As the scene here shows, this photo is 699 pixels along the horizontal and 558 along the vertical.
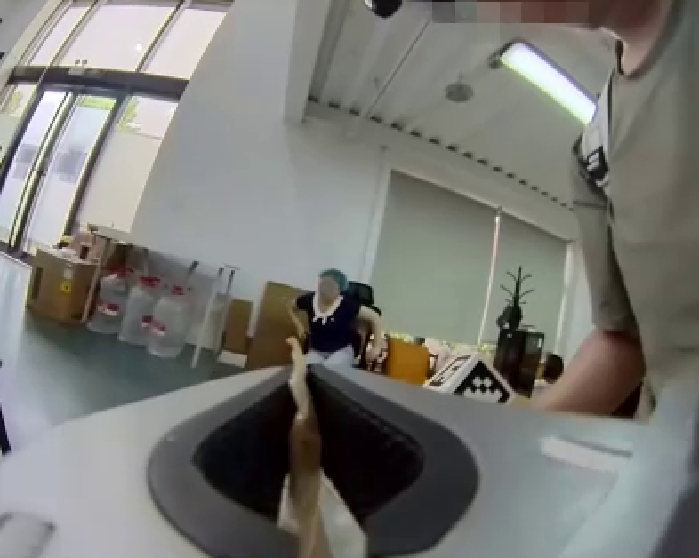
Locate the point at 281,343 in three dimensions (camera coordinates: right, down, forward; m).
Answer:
(-0.594, 0.599, 2.372)

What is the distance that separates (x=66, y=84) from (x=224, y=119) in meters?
2.50

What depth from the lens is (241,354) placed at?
2269 millimetres

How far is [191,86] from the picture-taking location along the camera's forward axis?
2.03 metres

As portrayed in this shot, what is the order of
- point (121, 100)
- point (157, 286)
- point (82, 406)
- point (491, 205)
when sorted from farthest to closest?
point (491, 205) → point (121, 100) → point (157, 286) → point (82, 406)

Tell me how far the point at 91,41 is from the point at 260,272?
4169 millimetres

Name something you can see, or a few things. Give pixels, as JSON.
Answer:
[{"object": "tan pack", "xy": [306, 498]}]

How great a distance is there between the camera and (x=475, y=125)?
2316mm

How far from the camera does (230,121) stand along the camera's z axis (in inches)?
86.16

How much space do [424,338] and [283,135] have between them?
2605 millimetres

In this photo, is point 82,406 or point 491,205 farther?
point 491,205

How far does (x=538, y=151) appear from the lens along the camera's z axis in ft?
8.11

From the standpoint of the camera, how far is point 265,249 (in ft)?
7.76

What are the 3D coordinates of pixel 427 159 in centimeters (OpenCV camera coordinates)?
(90.8, -130.3, 280.4)

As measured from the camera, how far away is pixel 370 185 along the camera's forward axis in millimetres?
2673

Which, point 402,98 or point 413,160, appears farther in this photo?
point 413,160

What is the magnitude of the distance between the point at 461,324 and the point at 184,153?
3.54 metres

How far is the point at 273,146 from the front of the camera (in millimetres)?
2338
